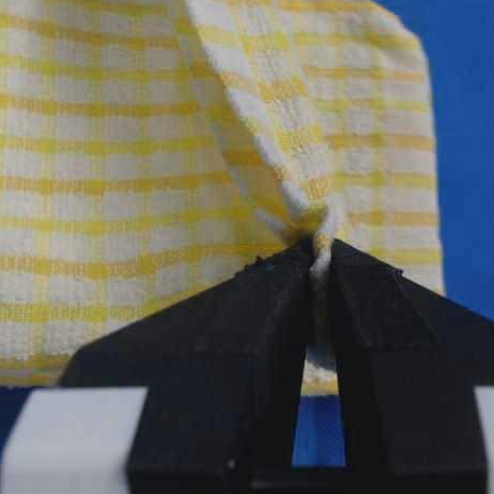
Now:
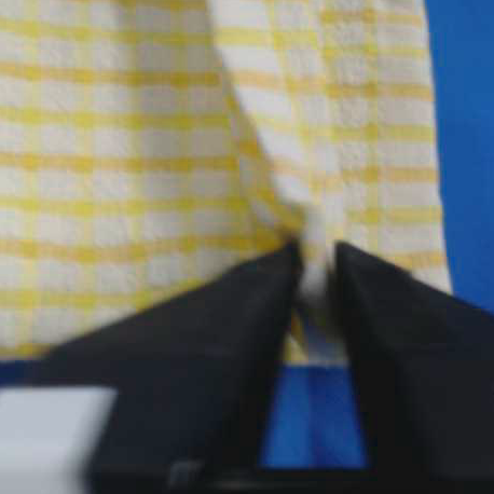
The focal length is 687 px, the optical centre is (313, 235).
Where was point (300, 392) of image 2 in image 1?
[308, 422]
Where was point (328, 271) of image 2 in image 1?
moved
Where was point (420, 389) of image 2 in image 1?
on the gripper
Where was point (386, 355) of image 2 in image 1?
on the gripper
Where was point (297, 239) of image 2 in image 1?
moved
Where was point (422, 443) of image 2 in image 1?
on the gripper
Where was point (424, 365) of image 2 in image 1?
on the gripper
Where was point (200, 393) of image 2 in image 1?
on the gripper
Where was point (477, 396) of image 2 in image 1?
on the gripper
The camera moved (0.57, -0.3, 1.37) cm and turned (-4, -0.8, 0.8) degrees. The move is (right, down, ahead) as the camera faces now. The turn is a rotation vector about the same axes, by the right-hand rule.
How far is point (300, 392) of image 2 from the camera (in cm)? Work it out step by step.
Match in image 1: (308, 422)
Lens distortion: small
Corrected for the turn = (308, 422) rotated by (4, 0.8, -0.8) degrees = (320, 371)
Parallax in y = 371 − 392 = -21 px
Pixels from centre = 371 − 235 = 136 px
Depth = (focal length × move down − pixels from centre × move ahead) / parallax = (687 × (-0.3) − 136 × 1.37) / (-21) = (-206.1 − 186.32) / (-21) = -392.42 / (-21) = 18.7 cm
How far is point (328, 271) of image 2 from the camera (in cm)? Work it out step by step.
Match in image 1: it moved, so can't triangulate
Depth ≈ 14.8 cm
